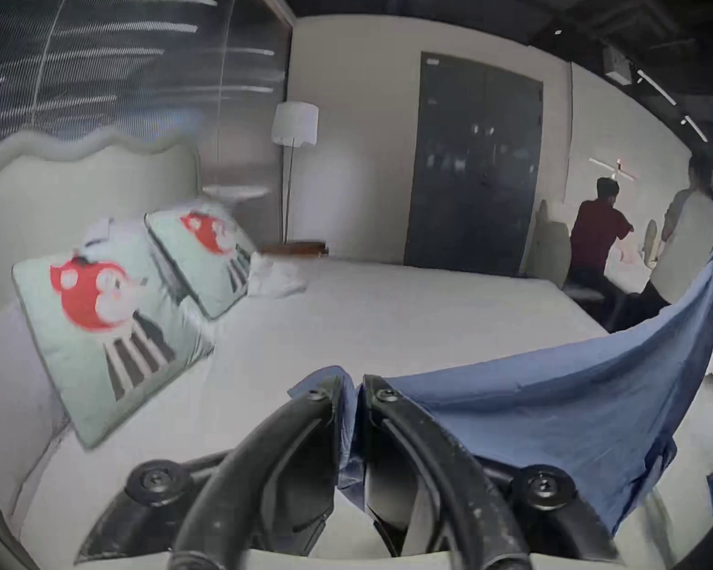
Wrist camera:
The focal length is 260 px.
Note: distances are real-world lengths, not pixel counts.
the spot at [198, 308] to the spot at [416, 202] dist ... 92.0 in
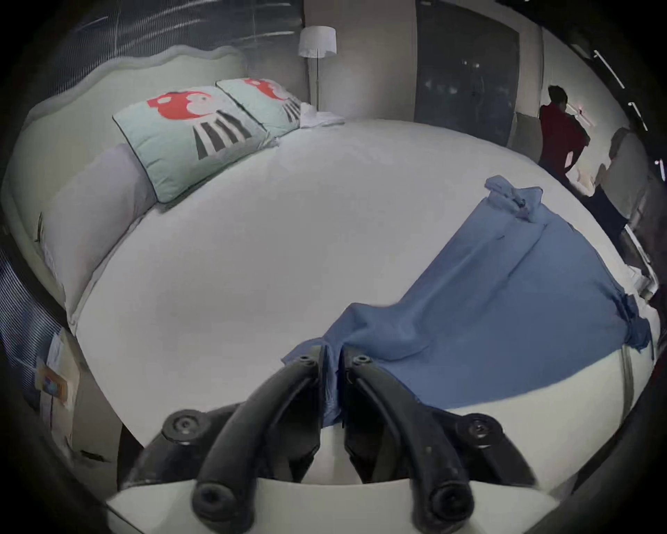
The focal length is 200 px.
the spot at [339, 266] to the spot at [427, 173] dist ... 12.2 in
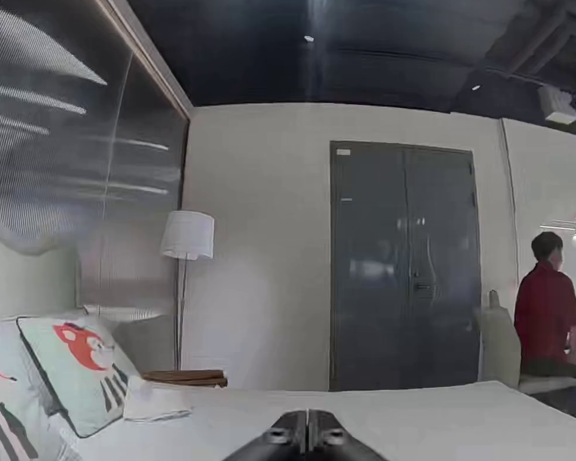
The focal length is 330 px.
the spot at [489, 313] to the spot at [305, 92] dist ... 103.2 in
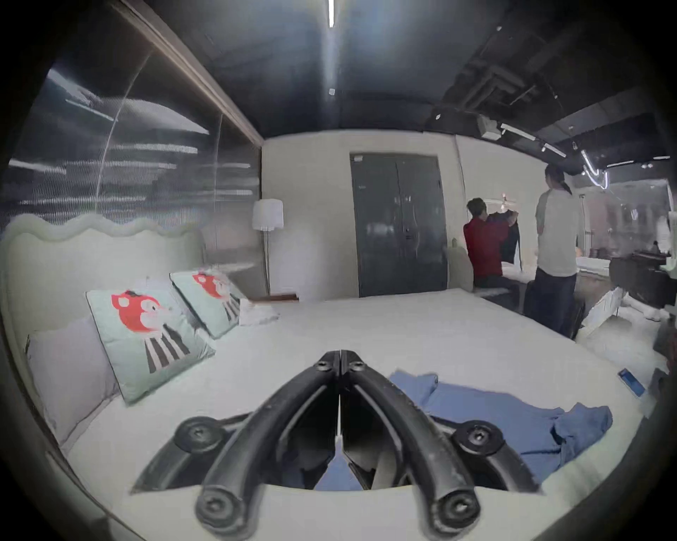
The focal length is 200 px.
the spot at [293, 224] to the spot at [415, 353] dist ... 100.0 in
